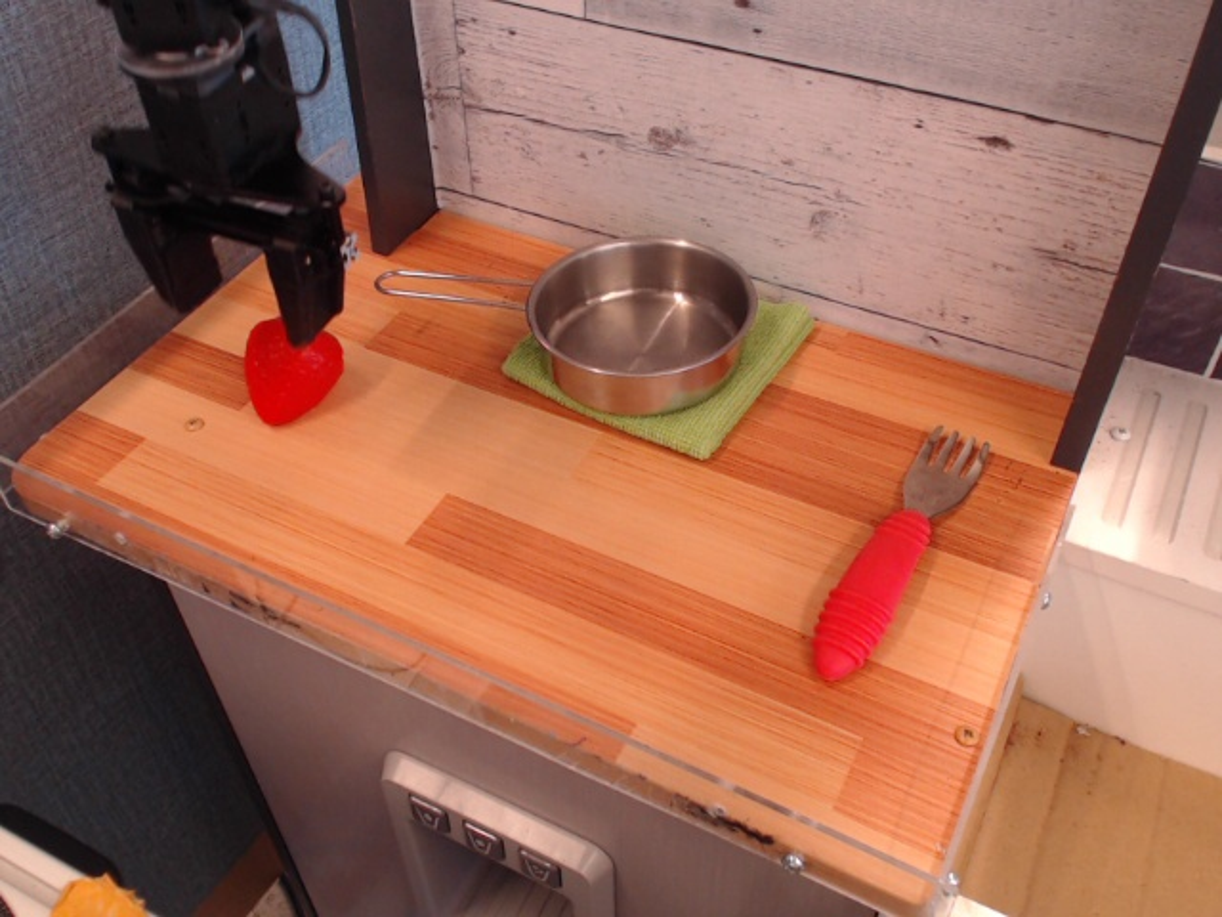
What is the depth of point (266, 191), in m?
0.393
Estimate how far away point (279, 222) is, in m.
0.412
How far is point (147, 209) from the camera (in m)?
0.419
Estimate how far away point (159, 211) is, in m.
0.424
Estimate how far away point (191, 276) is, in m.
0.451
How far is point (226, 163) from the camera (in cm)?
38.9
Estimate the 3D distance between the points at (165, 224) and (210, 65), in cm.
8.5
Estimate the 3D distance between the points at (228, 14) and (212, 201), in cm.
7.0
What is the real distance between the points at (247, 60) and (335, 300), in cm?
9.3
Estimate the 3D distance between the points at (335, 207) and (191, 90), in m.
0.056
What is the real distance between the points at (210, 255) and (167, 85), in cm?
10.5
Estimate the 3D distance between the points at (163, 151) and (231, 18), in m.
0.051
